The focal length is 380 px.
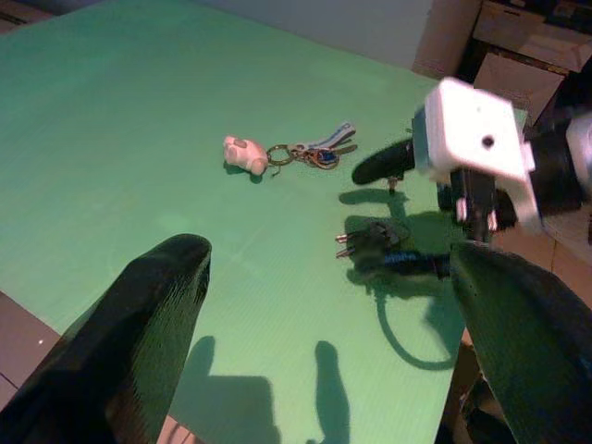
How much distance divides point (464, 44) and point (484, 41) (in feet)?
0.334

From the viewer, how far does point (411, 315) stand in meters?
0.271

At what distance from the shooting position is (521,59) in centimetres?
90.0

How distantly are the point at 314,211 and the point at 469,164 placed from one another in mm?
168

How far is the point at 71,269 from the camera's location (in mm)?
270

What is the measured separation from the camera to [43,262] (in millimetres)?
272

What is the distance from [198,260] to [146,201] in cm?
24.8

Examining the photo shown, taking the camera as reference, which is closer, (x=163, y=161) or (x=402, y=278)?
(x=402, y=278)

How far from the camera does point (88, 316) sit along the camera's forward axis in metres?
0.063

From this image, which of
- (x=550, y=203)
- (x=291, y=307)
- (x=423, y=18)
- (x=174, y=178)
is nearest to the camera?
(x=550, y=203)

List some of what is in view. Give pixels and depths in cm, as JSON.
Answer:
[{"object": "black plug", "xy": [370, 242], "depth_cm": 30.2}]

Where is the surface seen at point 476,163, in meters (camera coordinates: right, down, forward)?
(0.081, -0.028, 0.169)

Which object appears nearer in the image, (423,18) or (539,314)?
(539,314)

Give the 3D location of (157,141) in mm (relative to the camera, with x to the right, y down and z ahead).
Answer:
(-135, -81, 361)

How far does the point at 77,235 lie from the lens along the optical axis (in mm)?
288

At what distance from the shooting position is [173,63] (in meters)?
0.454

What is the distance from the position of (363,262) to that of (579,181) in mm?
149

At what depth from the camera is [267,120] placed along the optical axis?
39.5 cm
